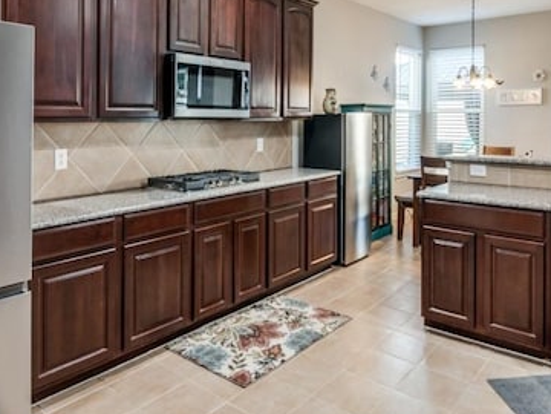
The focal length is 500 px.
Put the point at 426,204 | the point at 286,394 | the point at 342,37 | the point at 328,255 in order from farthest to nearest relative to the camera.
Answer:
the point at 342,37 → the point at 328,255 → the point at 426,204 → the point at 286,394

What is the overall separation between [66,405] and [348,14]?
470cm

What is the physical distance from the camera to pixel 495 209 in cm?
293

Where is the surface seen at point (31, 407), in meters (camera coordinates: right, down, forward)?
(-1.14, 0.92, 2.51)

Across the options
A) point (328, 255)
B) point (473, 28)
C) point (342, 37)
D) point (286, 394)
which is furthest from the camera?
point (473, 28)

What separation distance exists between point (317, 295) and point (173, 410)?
1.76 m

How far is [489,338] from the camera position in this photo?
10.2 feet

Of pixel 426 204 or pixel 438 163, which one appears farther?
pixel 438 163

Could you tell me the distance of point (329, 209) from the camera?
14.9 feet

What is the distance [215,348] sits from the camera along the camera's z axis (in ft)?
10.4

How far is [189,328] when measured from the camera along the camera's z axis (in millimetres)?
3385

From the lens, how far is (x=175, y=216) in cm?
311

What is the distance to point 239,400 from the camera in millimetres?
2620

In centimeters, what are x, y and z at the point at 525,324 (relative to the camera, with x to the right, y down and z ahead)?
(145, 67, 291)

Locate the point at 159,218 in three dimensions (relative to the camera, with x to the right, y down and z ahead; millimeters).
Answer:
(-675, 58, 3013)

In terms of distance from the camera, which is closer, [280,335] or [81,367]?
[81,367]

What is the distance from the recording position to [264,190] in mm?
3771

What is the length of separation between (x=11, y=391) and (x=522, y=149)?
241 inches

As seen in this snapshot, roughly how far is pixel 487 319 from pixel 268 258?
5.24 ft

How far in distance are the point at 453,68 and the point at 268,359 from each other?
5.40 m

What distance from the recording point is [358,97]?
19.2ft

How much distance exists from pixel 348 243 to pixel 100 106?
2678 mm
